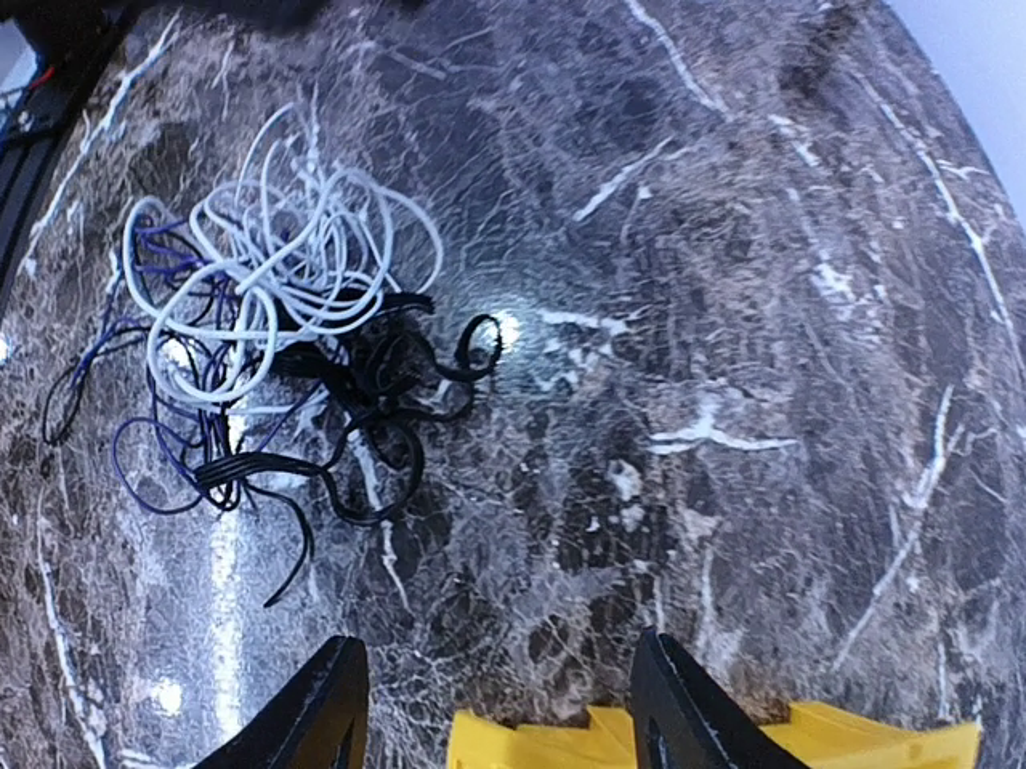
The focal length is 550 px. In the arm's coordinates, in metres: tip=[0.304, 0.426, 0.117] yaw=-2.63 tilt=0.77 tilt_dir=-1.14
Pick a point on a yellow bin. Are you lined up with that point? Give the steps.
Yellow bin: at (828, 737)
Going straight down, the gripper lands at: (479, 614)
Error right in the image ≈ 0.124 m
Error up in the image ≈ -0.055 m
Image right, in the arm's axes = (cos(yaw), sin(yaw)) = (cos(-2.63), sin(-2.63)) = (-0.872, -0.490)
Image up, in the arm's axes = (-sin(yaw), cos(yaw)) = (0.490, -0.872)
Move = error right × image right + error up × image up = 0.124 × (-0.872, -0.490) + (-0.055) × (0.490, -0.872) = (-0.135, -0.013) m
New position = tip + move = (0.304, 0.426) + (-0.135, -0.013) = (0.169, 0.413) m
Length of the move = √((-0.135)² + (-0.013)²) = 0.136 m
Lined up (within 0.02 m)? 0.136 ≥ 0.02, so no
